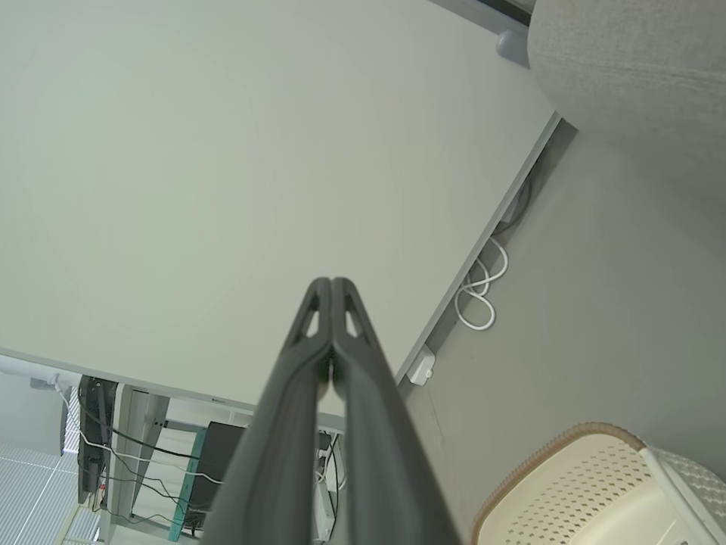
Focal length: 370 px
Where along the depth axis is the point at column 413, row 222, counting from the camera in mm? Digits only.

770

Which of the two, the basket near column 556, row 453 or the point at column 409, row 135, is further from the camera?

point at column 409, row 135

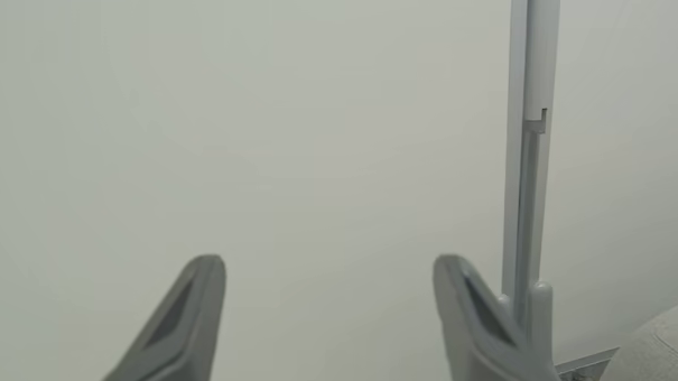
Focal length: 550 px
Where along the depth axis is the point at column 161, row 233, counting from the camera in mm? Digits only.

571

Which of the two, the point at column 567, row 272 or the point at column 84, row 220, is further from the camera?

point at column 567, row 272

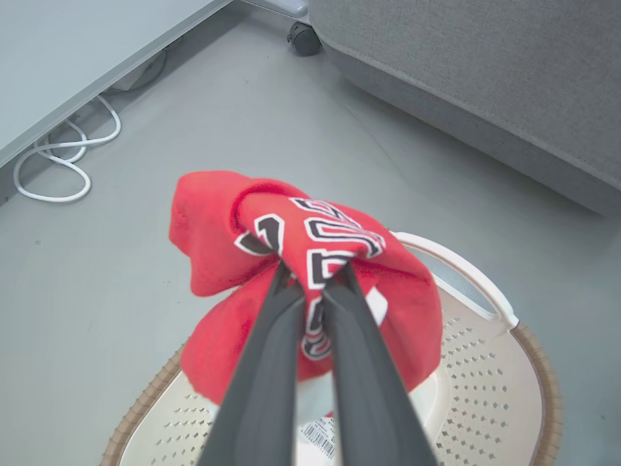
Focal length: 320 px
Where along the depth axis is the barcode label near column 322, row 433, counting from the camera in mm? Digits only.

331

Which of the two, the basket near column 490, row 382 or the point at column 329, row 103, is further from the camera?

point at column 329, row 103

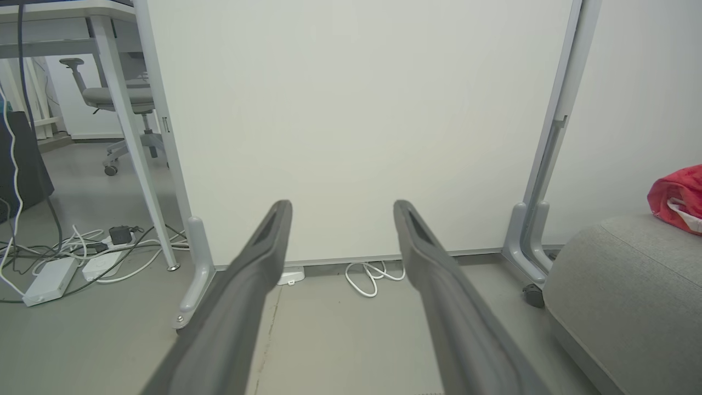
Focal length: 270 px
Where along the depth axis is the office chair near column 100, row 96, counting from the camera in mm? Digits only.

1699

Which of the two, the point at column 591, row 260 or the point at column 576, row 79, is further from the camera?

point at column 576, row 79

